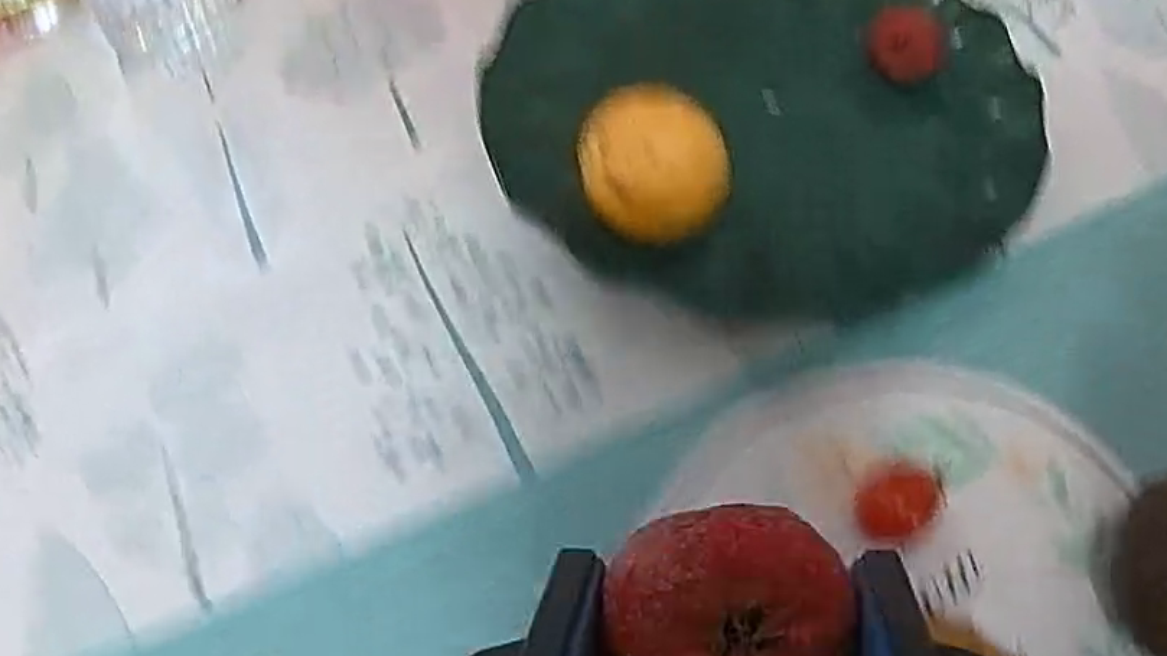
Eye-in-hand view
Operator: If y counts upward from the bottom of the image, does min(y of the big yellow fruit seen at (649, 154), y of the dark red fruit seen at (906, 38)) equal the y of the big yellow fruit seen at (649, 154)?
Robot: Yes
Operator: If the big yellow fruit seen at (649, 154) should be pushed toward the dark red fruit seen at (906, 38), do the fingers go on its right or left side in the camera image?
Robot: Left
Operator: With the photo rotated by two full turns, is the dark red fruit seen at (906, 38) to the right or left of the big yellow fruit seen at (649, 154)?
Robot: Right
